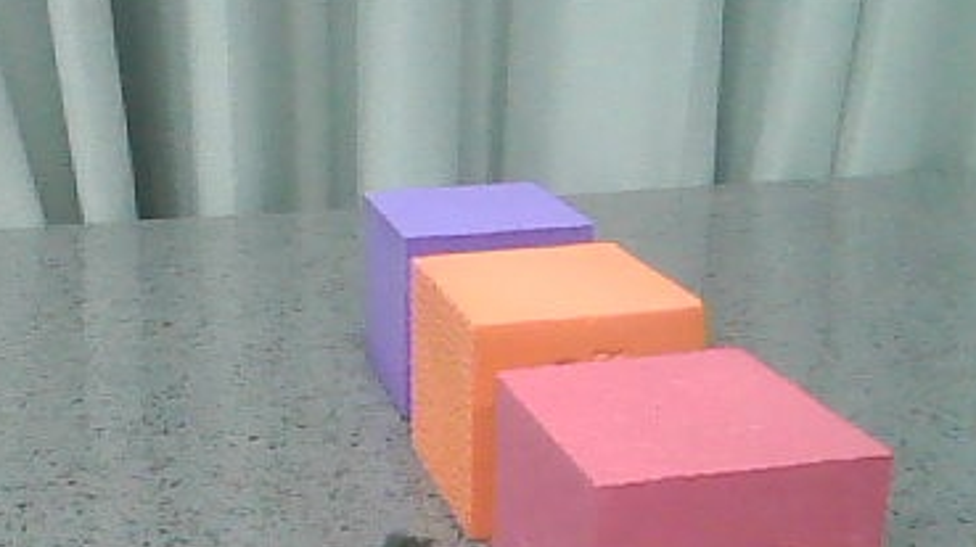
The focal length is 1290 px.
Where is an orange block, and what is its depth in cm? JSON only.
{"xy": [551, 305], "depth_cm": 32.7}
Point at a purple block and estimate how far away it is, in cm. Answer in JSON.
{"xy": [466, 218], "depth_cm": 40.9}
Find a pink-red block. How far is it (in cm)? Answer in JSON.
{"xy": [691, 516], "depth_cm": 23.8}
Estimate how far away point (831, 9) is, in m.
0.68
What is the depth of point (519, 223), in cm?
40.0
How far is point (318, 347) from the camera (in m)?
0.47
